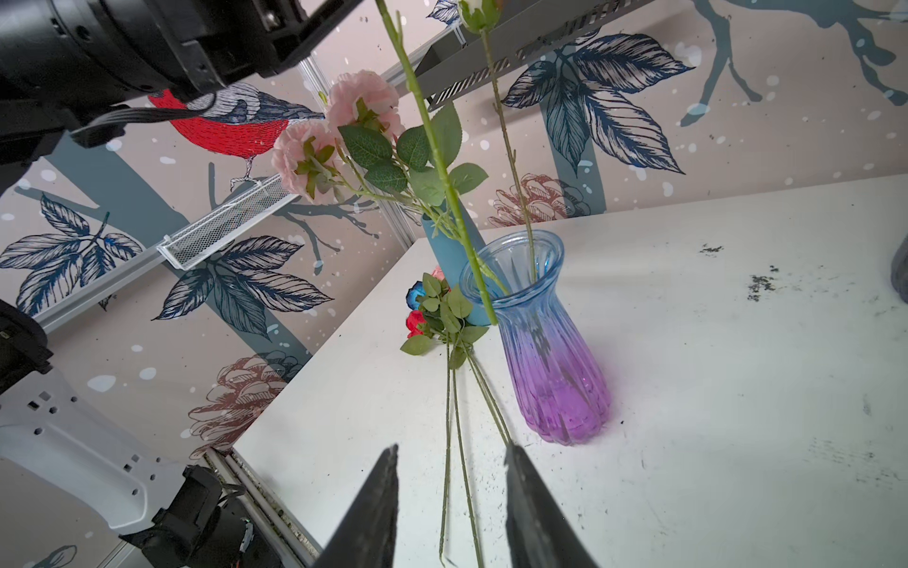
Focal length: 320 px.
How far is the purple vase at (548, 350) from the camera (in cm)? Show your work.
Real span ≈ 22.5 cm
Edge pixels: (512, 233), (577, 442)
Span in the image = √((577 - 512)² + (442 - 233)²) = 219 px
Depth = focal length · real span / span in the image = 320 · 22.5 / 219 = 32.9 cm
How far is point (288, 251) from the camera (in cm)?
83.1
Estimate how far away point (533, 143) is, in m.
0.703
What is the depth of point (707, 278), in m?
0.451
